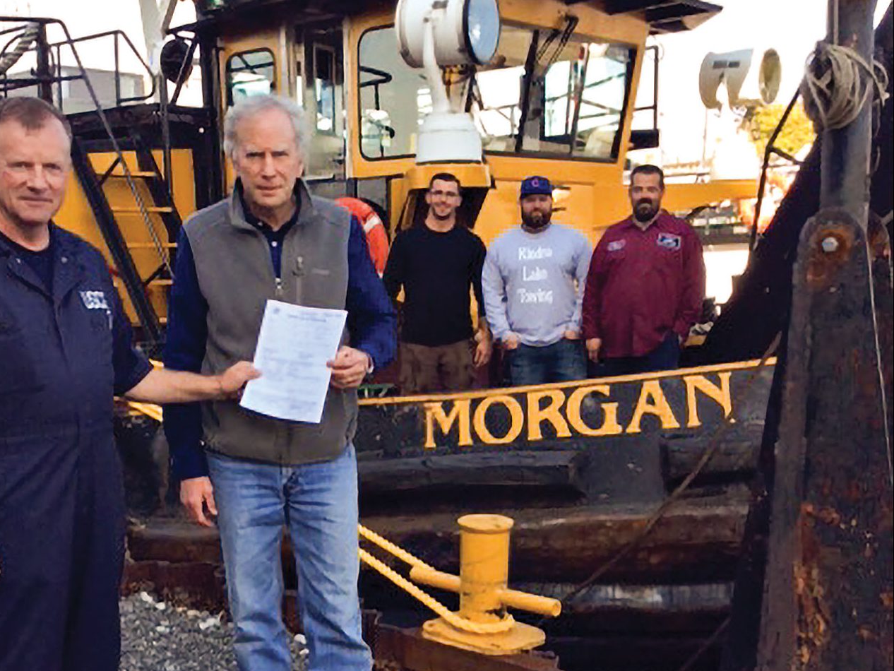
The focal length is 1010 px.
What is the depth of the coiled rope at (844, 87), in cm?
159.3
